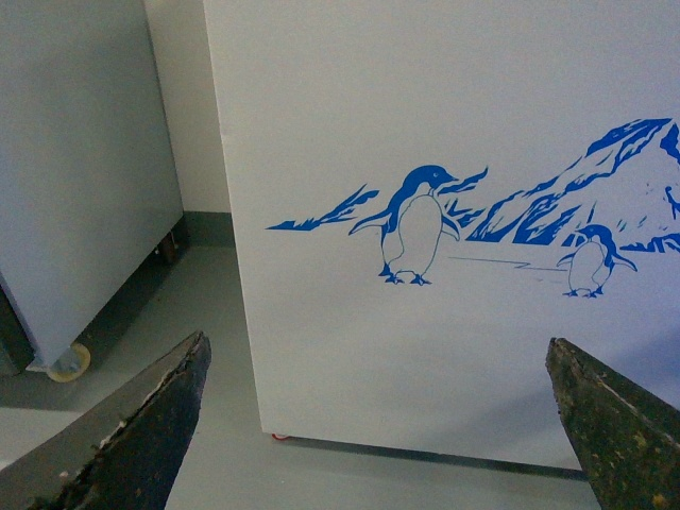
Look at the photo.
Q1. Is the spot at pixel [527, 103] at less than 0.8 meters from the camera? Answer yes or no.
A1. Yes.

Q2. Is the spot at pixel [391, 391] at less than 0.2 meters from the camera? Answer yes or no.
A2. No.

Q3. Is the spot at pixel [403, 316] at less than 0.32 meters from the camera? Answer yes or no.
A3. No.

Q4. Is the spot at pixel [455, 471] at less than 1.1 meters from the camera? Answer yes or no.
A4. Yes.

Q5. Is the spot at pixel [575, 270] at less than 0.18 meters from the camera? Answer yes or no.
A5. No.

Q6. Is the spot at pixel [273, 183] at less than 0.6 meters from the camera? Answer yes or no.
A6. Yes.

